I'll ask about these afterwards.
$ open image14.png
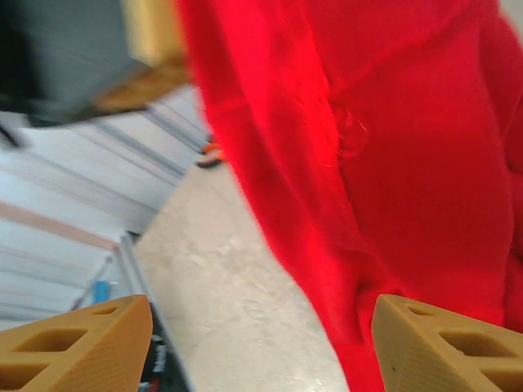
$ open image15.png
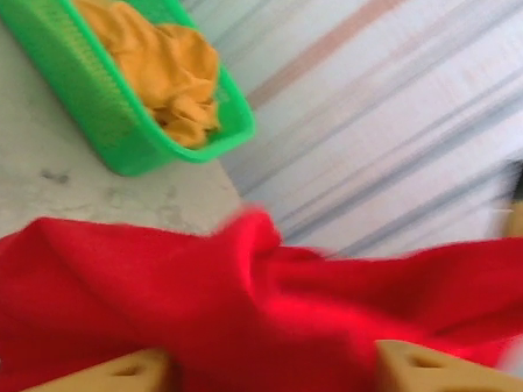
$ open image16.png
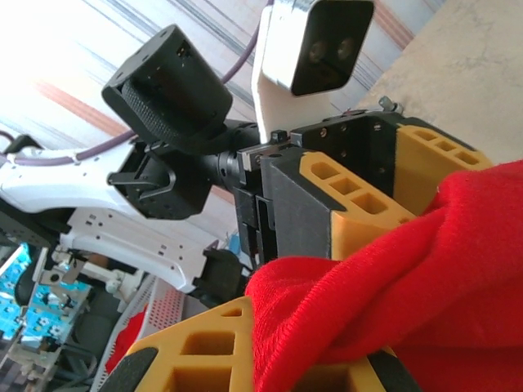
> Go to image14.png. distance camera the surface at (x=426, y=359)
I'd say 66 mm.
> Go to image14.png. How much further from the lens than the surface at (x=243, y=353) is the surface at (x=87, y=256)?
300 mm, approximately.
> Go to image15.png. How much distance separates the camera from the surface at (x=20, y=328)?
The camera is 113 mm from the surface at (x=20, y=328).
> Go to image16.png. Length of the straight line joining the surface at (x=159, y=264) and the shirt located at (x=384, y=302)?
That's roughly 436 mm.
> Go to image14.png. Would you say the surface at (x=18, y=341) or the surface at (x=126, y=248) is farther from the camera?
The surface at (x=126, y=248) is deeper.
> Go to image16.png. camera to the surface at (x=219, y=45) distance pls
649 mm or so.
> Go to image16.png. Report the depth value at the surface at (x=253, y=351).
It's about 62 mm away.
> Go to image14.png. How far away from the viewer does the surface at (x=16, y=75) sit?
I'd say 97 mm.
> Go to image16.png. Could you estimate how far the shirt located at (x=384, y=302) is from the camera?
Estimated at 63 mm.
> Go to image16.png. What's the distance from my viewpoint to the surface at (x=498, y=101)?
Roughly 384 mm.
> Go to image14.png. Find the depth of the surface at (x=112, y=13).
About 81 mm.
